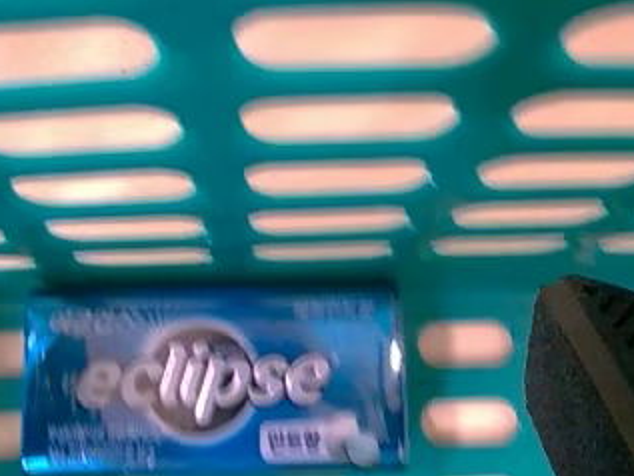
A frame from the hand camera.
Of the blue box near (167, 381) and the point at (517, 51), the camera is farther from the blue box near (167, 381).
